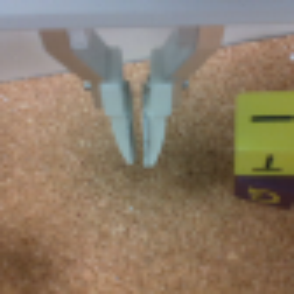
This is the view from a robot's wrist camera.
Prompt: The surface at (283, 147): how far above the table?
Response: Roughly 2.7 in

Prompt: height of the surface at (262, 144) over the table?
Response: Roughly 2.7 in

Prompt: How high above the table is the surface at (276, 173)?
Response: Roughly 1.5 in

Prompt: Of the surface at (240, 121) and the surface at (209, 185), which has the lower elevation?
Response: The surface at (209, 185)

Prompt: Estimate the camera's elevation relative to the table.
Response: Roughly 9.3 in

